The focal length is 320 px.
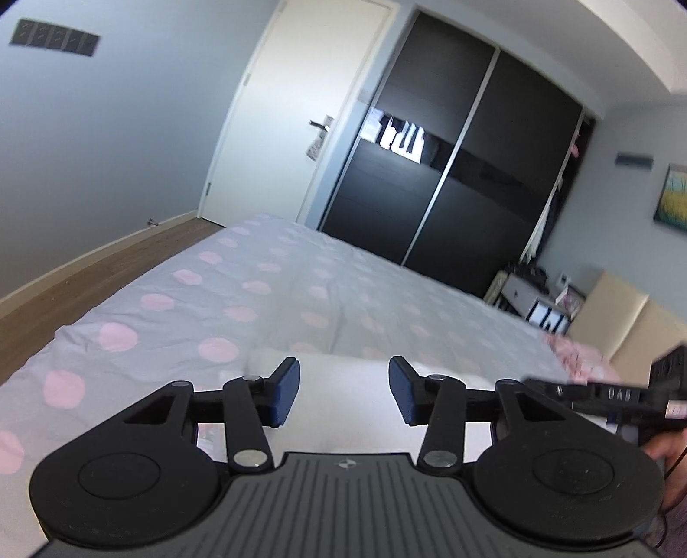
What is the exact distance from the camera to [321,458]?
0.196 feet

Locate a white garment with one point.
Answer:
(340, 427)

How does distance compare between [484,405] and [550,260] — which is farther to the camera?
[550,260]

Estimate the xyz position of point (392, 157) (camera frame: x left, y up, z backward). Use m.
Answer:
(-0.360, 0.914, -2.279)

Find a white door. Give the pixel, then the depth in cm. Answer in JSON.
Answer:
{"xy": [301, 106], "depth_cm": 215.1}

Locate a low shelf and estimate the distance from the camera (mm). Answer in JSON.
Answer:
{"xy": [531, 297], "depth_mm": 1803}

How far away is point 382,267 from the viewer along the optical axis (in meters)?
1.441

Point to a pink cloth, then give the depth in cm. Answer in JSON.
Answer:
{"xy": [574, 349], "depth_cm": 128.8}

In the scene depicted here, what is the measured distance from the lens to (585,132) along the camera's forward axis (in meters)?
2.045

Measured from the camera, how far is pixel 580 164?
2.148 metres

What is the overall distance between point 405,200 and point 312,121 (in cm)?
92.4

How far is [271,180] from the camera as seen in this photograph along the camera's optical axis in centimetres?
236.2

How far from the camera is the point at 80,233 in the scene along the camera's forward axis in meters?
1.174

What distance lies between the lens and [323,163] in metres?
2.285

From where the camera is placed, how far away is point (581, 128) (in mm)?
2038

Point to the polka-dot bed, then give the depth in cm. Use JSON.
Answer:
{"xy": [258, 293], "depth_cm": 80.5}

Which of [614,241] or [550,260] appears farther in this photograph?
[550,260]

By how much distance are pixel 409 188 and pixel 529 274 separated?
3.716 feet

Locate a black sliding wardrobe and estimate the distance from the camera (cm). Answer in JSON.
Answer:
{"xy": [453, 171], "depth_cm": 226.2}

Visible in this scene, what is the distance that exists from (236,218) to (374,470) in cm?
263.7

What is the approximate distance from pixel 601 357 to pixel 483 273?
132.5 centimetres

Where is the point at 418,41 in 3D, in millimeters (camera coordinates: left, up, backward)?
(-565, 1830, -1941)

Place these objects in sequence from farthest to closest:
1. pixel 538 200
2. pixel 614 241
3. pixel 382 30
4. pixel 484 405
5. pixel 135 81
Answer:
pixel 538 200 → pixel 382 30 → pixel 614 241 → pixel 135 81 → pixel 484 405
